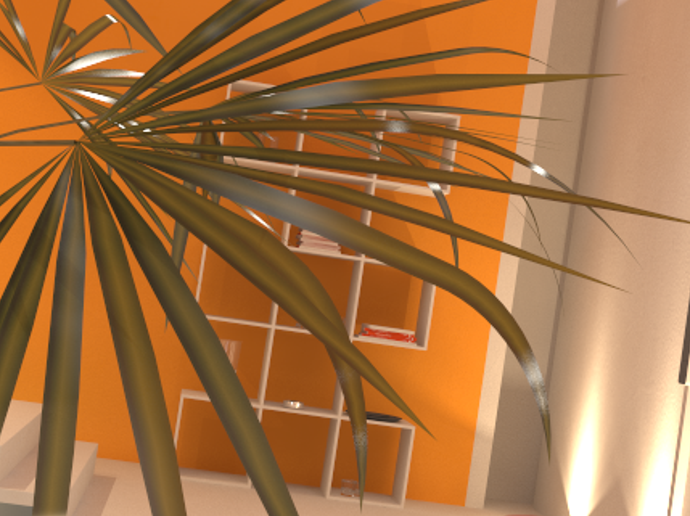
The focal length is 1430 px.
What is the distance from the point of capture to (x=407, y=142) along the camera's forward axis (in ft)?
24.9

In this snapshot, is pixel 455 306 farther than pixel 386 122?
Yes

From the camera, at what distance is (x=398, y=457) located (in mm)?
7469

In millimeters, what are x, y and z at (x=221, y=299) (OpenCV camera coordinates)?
(-647, 218, 7469)

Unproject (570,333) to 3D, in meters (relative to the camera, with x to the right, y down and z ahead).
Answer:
(1.22, 0.41, 7.69)

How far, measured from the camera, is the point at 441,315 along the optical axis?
24.9ft

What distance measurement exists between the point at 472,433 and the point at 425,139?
1.59 meters

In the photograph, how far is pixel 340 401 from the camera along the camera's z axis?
281 inches

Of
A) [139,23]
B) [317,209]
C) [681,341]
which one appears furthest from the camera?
[681,341]

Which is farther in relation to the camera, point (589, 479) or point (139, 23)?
point (589, 479)

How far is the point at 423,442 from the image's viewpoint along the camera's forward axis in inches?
298

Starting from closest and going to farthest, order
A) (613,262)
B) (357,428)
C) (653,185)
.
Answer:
(357,428) < (653,185) < (613,262)

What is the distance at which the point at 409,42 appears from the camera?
759cm

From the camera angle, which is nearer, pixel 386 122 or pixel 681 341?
pixel 386 122

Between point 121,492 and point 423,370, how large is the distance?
1.92 m

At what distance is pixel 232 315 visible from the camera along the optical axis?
7.47 metres

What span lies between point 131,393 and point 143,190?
268 millimetres

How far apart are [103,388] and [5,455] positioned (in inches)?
84.9

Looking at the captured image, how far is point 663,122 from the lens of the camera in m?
6.61

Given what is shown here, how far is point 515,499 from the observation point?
8.12 meters

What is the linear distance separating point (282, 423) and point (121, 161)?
619 cm

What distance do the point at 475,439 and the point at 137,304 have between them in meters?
6.54

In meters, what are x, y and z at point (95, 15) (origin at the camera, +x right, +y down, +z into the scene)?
(-1.30, -1.26, 7.42)
